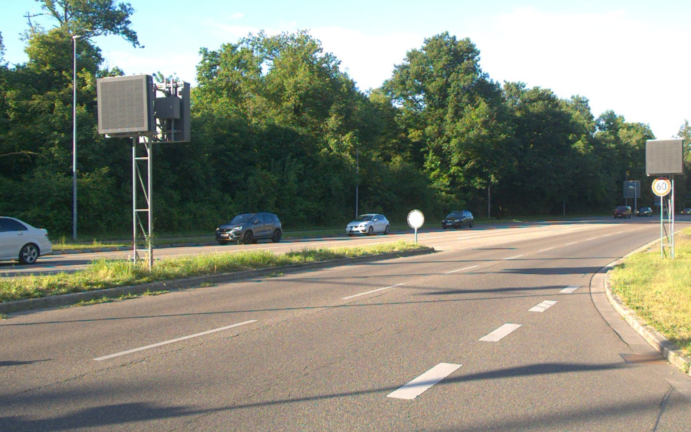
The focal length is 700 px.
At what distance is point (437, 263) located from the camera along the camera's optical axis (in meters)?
20.4

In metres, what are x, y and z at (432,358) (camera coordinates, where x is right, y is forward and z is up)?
(0.93, 7.49, -1.45)

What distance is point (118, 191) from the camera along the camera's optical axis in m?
42.6

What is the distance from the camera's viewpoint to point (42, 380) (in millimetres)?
6509

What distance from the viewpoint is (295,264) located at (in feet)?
58.6

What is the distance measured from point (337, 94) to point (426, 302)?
5164 centimetres

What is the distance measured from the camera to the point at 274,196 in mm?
52835

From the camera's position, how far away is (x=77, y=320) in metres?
9.76

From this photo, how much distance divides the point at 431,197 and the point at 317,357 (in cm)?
7115

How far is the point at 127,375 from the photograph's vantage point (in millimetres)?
6708

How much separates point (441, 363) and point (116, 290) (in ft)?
23.6

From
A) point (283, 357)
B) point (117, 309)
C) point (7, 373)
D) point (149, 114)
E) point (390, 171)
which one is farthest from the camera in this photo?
point (390, 171)

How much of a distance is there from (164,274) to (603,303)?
8296 millimetres

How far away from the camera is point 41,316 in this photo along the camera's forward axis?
1012 cm

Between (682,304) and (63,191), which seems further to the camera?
(63,191)

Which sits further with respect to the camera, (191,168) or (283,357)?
(191,168)

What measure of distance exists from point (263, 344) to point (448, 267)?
37.2 ft

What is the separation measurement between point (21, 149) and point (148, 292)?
32.4 metres

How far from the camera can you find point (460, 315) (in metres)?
10.5

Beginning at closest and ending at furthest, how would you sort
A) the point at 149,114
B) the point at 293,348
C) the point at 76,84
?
the point at 293,348 → the point at 149,114 → the point at 76,84

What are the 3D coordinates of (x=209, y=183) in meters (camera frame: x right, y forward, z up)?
(-9.96, 51.81, 2.28)

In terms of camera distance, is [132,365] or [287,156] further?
[287,156]

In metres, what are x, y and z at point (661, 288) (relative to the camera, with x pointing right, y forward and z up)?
(5.92, 12.95, -1.29)
